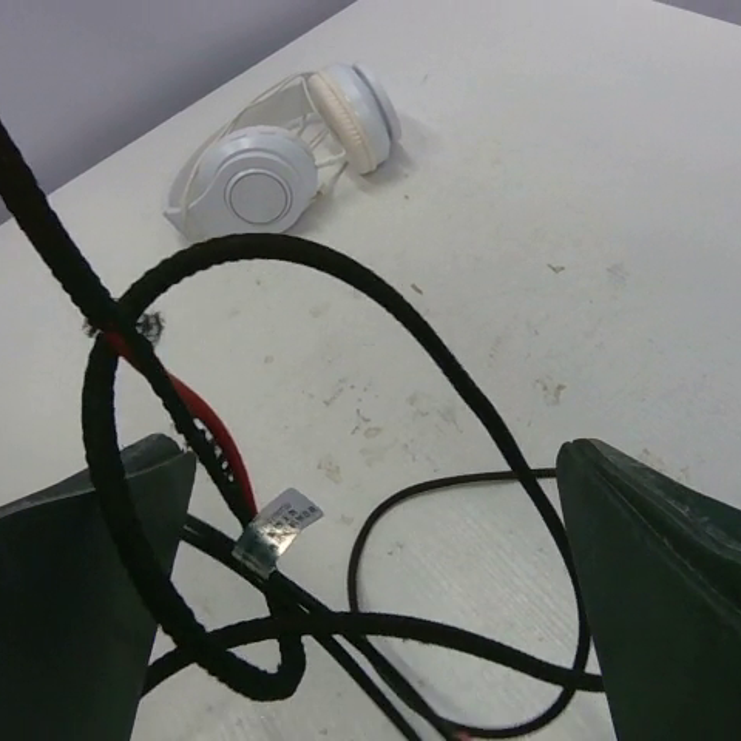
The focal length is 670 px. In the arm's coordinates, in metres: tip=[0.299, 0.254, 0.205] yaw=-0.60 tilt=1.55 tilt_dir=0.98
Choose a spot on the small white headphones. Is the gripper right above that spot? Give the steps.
Small white headphones: pixel (247, 181)
Going straight down, the gripper lands at: (490, 677)
Error right in the image ≈ -0.134 m
Error up in the image ≈ 0.327 m
Image right, in the arm's axes = (cos(yaw), sin(yaw)) = (cos(-0.60), sin(-0.60)) = (0.825, -0.565)
Image up, in the arm's axes = (-sin(yaw), cos(yaw)) = (0.565, 0.825)
Move = error right * image right + error up * image up = -0.134 * (0.825, -0.565) + 0.327 * (0.565, 0.825) = (0.074, 0.345) m
Goal = tip + move = (0.299, 0.254) + (0.074, 0.345) = (0.373, 0.599) m
Distance to move = sqrt(0.074^2 + 0.345^2) = 0.353 m
Lined up (within 0.02 m)? 0.353 >= 0.02, so no
